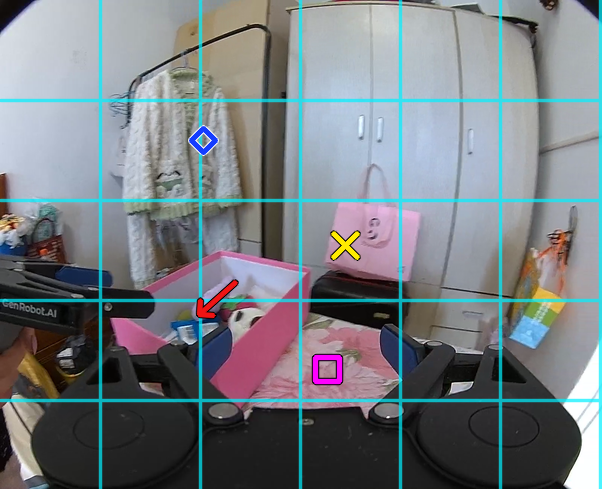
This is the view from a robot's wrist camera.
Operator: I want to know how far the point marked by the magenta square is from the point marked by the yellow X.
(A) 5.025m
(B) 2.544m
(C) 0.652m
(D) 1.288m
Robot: C
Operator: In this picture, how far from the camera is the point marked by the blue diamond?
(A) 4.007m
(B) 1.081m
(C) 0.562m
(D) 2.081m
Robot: B
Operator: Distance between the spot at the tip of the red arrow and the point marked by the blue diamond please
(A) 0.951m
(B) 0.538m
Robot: A
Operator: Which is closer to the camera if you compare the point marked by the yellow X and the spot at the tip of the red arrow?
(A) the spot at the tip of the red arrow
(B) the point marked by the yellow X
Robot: A
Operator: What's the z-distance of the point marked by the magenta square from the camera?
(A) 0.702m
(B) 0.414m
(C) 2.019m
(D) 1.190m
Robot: B
